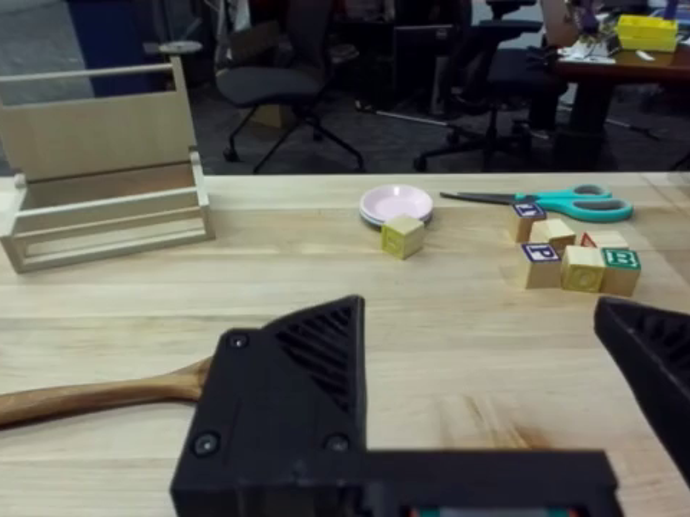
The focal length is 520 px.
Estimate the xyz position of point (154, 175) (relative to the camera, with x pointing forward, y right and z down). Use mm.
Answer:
(608, -216, -94)

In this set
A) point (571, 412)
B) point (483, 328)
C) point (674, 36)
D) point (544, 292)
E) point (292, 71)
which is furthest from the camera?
point (292, 71)

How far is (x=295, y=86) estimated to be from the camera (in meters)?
2.449

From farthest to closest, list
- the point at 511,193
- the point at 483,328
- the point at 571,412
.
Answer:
the point at 511,193 → the point at 483,328 → the point at 571,412

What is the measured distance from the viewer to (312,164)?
2752 mm

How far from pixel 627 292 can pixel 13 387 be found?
19.74 inches

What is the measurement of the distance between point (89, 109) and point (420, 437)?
47.2cm

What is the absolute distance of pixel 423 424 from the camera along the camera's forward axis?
13.92 inches

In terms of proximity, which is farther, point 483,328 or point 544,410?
point 483,328

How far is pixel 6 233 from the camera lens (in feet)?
1.607

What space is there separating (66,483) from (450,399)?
25.2 centimetres

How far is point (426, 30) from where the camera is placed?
9.627ft

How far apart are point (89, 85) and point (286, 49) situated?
60.37 inches

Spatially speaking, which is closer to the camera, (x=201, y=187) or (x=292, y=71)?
(x=201, y=187)

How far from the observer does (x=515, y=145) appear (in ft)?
8.749

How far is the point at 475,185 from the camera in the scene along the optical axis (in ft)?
2.100

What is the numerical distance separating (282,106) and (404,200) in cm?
266.5

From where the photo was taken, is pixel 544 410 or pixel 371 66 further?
pixel 371 66

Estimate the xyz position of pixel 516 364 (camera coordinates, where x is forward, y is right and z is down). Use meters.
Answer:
(0.395, 0.132, 0.081)

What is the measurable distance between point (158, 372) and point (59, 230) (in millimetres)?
227

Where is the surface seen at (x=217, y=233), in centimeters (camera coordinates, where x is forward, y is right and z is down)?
(56.2, -13.4, -2.7)

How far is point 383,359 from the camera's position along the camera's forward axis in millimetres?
404

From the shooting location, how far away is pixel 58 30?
4.816 m
